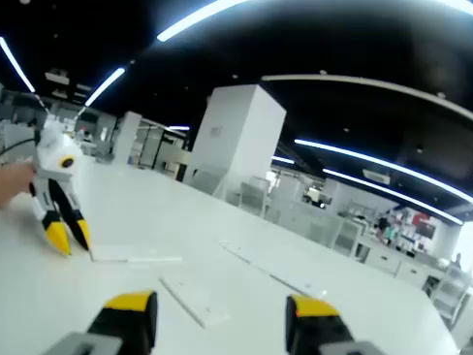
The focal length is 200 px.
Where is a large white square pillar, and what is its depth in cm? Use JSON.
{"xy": [242, 122], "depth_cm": 271.3}
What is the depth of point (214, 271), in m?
0.349
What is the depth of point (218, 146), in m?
2.906
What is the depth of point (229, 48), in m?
2.202
